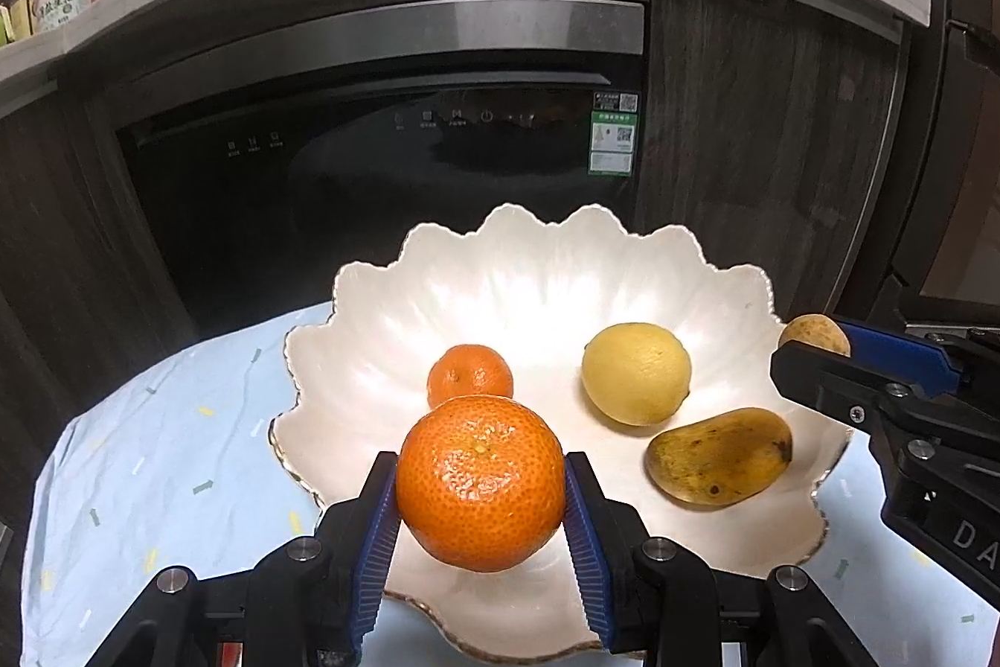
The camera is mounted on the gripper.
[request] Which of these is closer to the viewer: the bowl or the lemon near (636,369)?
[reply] The lemon.
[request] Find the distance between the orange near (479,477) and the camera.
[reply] 9.7cm.
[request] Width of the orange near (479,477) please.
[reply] 3.9cm.
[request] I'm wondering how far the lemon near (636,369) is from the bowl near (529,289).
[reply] 11.6cm.
